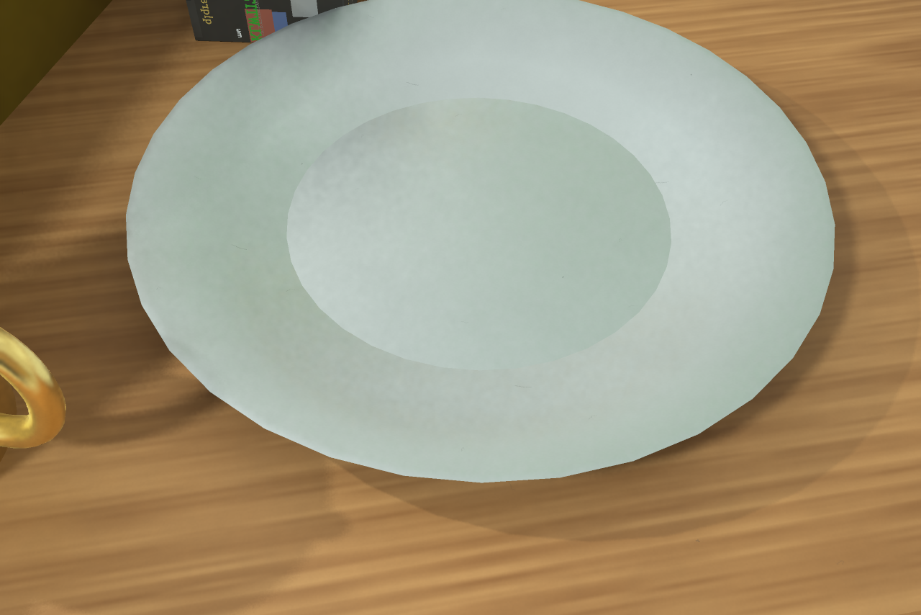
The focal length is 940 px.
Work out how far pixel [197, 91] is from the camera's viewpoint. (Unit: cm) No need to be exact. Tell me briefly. The depth of pixel [197, 91] is 39 cm.
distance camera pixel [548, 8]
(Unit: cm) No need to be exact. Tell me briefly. From where the picture was taken, pixel [548, 8] is about 44 cm away.
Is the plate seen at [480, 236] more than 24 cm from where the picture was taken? yes
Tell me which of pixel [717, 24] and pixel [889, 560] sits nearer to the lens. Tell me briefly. Between pixel [717, 24] and pixel [889, 560], the one that comes first in depth is pixel [889, 560].
